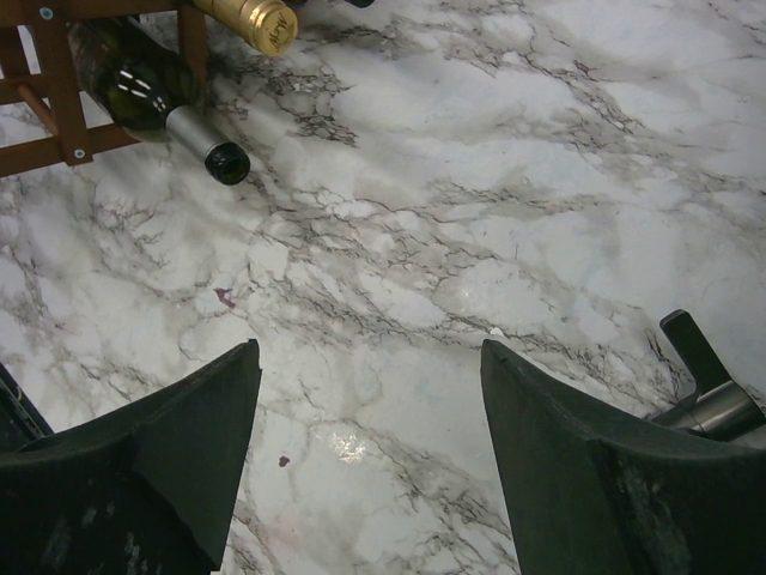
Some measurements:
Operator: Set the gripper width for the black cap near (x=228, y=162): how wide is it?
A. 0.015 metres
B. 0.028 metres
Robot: B. 0.028 metres
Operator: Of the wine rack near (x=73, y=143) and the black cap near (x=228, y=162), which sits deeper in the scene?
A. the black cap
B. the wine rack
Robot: B. the wine rack
